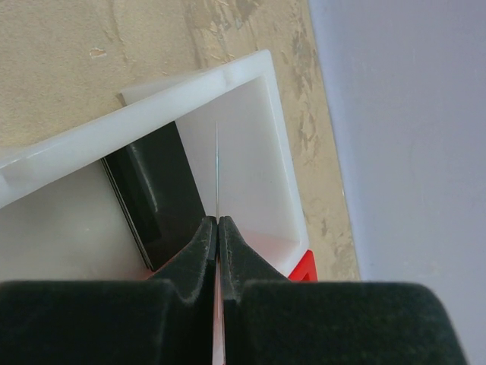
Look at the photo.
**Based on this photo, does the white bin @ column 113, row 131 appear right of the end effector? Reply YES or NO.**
NO

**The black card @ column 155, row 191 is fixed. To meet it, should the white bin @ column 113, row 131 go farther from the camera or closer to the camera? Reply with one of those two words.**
farther

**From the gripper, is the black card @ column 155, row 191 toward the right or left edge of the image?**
left

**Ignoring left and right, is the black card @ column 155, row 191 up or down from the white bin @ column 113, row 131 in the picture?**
down

